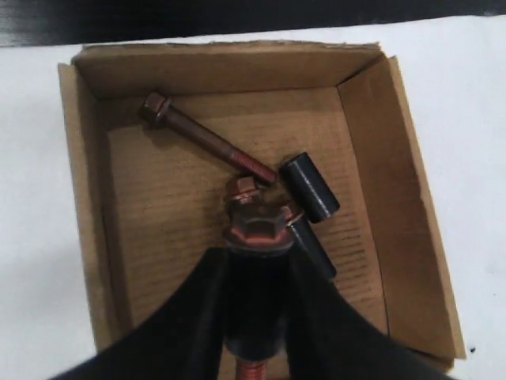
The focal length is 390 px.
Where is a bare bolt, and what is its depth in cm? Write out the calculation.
Position in the image: (202, 144)
Edges: (144, 101), (264, 184)
Apparent span = sqrt((264 - 144)^2 + (184 - 101)^2) = 146 px
Real span ≈ 6.7 cm
Depth = focal length * real span / apparent span = 390 * 6.7 / 146 = 17.9 cm
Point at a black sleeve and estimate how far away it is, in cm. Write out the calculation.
Position in the image: (312, 186)
Edges: (289, 159), (327, 217)
Apparent span = sqrt((327 - 289)^2 + (217 - 159)^2) = 69 px
Real span ≈ 3.4 cm
Depth = focal length * real span / apparent span = 390 * 3.4 / 69 = 19.2 cm
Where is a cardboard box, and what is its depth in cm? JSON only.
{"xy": [83, 199], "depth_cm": 13.6}
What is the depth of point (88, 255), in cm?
13.3
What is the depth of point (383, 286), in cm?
21.0
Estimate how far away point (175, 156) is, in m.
0.183
